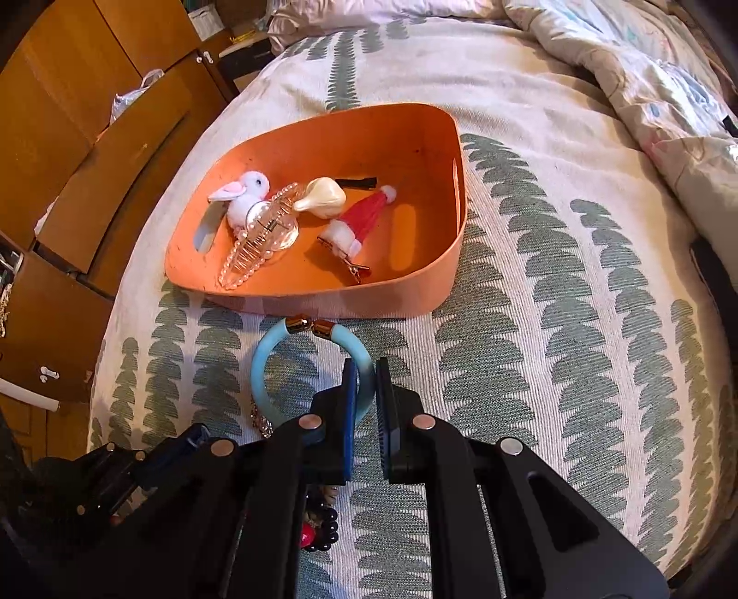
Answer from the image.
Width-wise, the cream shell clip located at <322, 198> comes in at 3.3 cm.
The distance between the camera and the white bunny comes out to 21.4 cm.
